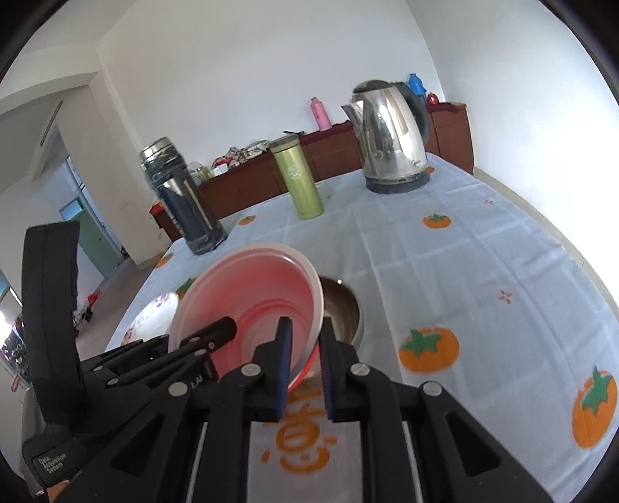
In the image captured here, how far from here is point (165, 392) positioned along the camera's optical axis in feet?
0.202

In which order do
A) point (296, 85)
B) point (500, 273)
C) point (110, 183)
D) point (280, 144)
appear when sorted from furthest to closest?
point (110, 183), point (296, 85), point (280, 144), point (500, 273)

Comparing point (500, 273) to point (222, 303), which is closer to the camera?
point (222, 303)

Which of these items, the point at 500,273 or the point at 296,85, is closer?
the point at 500,273

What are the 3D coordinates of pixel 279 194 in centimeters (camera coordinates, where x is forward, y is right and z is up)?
(227.5, -23.2, 69.8)

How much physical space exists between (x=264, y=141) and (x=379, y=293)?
94.82 inches

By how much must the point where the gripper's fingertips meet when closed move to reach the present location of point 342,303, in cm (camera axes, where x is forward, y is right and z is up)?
(9.7, 3.7, -0.1)

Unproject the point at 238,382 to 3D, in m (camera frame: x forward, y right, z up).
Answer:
(0.070, -0.022, -0.039)

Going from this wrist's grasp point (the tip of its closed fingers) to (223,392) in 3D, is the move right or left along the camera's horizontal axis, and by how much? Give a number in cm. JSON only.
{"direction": "left", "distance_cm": 2.6}

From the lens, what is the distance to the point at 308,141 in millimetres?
1985

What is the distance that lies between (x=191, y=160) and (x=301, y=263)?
2966 mm

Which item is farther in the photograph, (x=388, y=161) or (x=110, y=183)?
(x=110, y=183)

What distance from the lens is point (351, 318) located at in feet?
0.682

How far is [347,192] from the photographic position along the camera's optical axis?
0.557 metres

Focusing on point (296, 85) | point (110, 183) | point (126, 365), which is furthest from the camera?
point (110, 183)

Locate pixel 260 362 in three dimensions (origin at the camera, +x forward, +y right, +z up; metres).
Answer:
(0.086, -0.016, -0.038)

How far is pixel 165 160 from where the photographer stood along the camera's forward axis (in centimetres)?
46.3

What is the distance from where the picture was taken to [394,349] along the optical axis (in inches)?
8.61

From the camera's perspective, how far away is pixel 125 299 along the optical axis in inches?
113.63

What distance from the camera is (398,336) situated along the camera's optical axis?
228mm

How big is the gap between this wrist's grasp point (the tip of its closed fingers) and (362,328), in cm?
8.5

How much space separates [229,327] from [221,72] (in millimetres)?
2803

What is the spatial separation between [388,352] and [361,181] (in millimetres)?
487

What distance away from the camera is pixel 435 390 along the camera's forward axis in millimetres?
61

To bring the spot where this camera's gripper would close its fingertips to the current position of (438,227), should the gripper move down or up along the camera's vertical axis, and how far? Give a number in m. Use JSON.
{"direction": "up", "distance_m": 0.097}

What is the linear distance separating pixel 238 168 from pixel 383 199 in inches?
79.79

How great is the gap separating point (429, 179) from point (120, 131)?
141.64 inches
